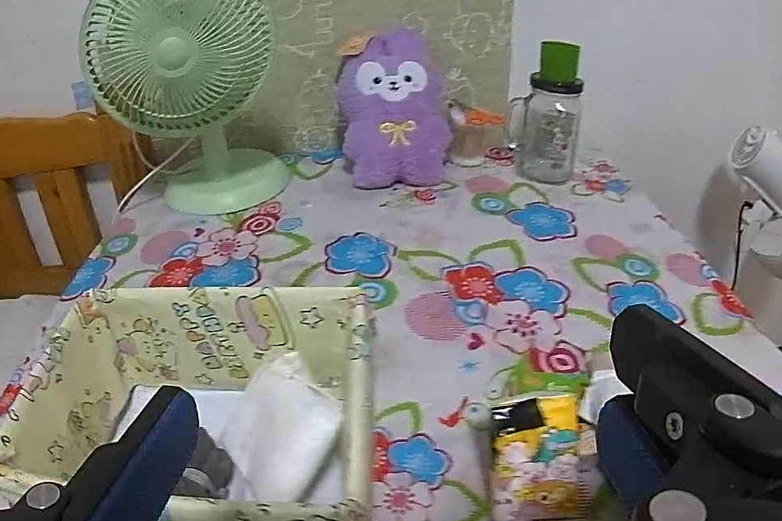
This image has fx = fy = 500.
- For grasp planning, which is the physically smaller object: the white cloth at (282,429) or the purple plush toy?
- The white cloth
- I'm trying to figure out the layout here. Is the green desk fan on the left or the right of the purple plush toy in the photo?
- Left
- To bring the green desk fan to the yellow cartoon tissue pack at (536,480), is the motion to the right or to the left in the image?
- Right
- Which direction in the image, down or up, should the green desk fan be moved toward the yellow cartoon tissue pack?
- Down
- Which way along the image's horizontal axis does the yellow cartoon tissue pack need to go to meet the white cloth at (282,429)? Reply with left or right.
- Left
